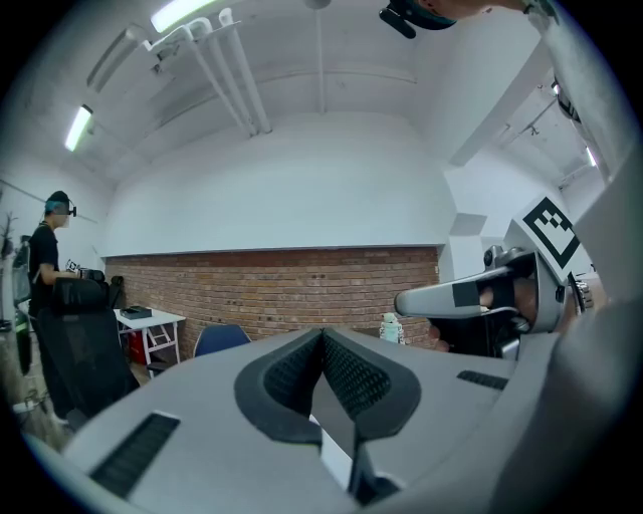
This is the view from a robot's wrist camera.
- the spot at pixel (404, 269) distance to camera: 1.32 meters.
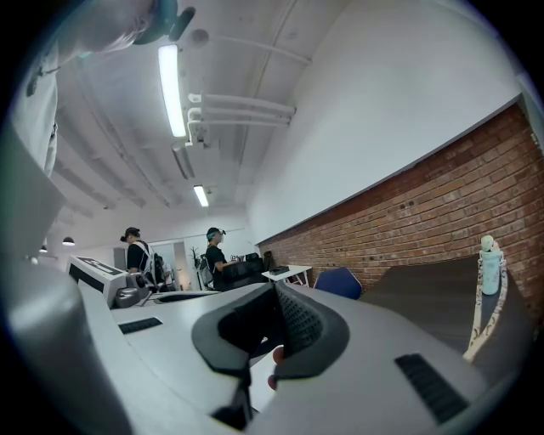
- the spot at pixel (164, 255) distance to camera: 3.91 meters.
